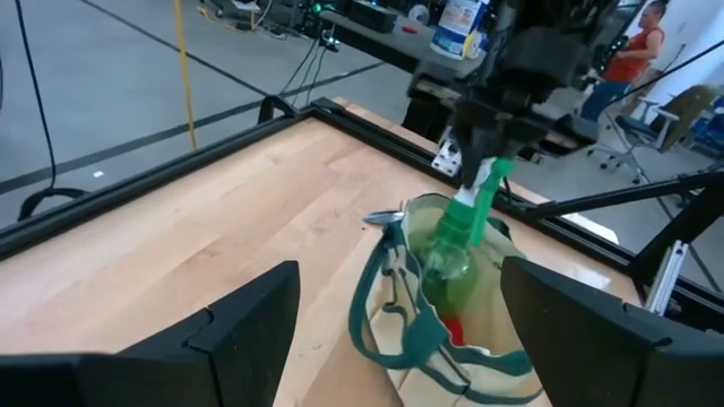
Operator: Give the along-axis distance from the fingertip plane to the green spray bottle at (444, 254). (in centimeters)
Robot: 22.9
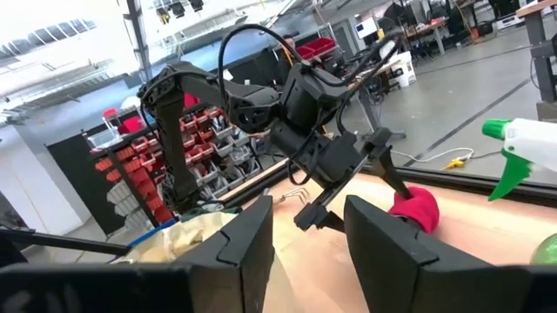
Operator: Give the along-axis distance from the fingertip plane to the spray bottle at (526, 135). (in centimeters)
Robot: 8.2
